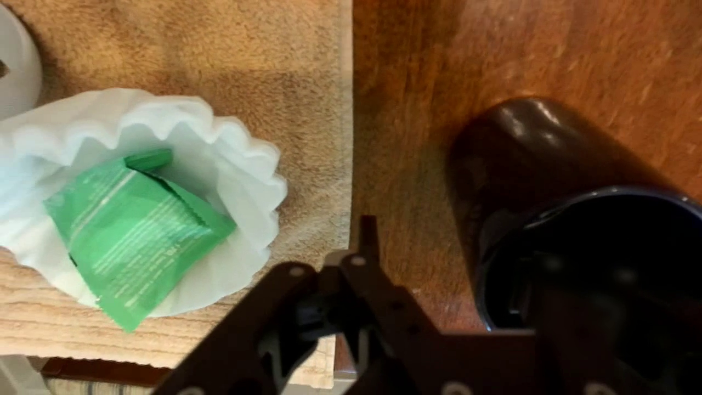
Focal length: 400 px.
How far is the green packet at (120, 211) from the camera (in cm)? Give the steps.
Real size ~ 7.4 cm
Endpoints: (85, 171), (180, 279)
Apparent size = sqrt((180 - 85)**2 + (279 - 171)**2) = 144 px
Depth = focal length * real size / apparent size = 400 * 7.4 / 144 = 20.6 cm
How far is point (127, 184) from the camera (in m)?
0.20
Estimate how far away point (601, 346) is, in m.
0.08
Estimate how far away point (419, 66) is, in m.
0.20
